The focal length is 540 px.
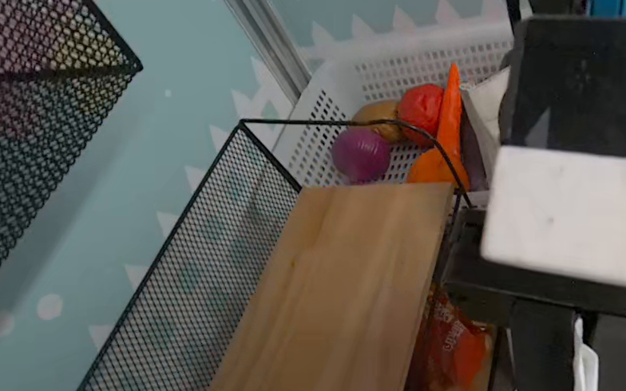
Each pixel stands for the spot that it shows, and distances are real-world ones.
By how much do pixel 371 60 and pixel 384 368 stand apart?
46.9cm

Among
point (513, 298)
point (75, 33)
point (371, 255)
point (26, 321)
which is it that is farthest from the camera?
point (26, 321)

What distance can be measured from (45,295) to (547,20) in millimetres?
512

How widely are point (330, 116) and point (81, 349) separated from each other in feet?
1.23

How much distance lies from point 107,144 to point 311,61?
0.996 feet

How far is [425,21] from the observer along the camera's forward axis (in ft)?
2.20

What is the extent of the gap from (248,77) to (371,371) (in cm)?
47.5

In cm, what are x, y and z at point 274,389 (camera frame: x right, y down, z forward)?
(-2.1, 12.5, 39.3)

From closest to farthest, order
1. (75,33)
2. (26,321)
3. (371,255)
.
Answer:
(75,33) < (371,255) < (26,321)

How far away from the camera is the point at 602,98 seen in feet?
0.28

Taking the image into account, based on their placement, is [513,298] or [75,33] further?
[75,33]

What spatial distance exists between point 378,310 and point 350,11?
1.424ft

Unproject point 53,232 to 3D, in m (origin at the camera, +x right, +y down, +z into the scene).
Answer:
(-0.205, 0.029, 0.536)

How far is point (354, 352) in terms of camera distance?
1.236 ft

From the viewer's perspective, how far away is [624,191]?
8.2 cm

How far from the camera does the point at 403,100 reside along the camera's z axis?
0.68 m

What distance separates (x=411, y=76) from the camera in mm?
718

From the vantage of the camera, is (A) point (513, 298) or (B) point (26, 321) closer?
(A) point (513, 298)

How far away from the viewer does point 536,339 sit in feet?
0.48

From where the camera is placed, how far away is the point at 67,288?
541 mm

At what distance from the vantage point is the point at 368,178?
696mm

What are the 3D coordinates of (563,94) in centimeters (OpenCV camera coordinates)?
(4.6, -1.8, 9.0)
